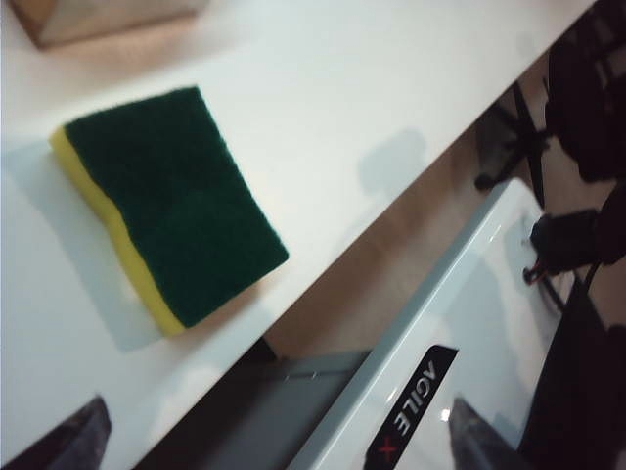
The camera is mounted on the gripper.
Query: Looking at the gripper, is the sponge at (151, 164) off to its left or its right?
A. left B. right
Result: A
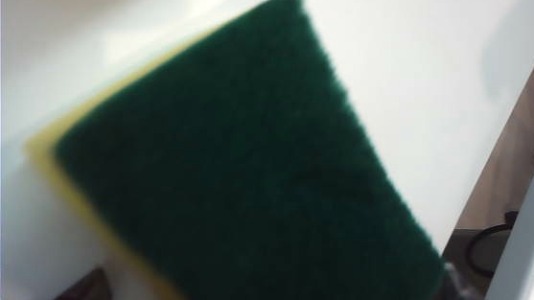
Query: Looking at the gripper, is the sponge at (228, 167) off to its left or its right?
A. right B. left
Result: B
